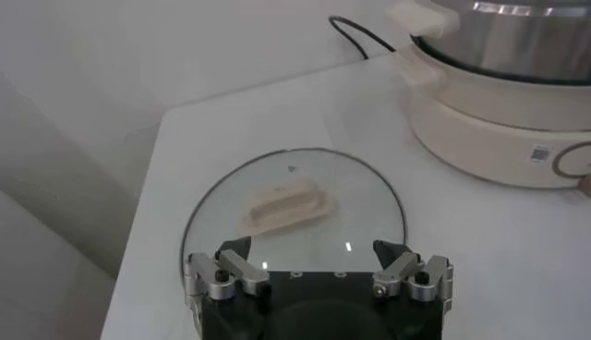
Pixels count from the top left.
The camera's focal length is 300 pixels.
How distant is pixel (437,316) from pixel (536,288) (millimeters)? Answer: 235
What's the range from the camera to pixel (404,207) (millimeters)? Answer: 382
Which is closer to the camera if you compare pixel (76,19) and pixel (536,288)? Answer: pixel (536,288)
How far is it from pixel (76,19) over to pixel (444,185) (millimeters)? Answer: 634
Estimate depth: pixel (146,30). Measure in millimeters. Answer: 538
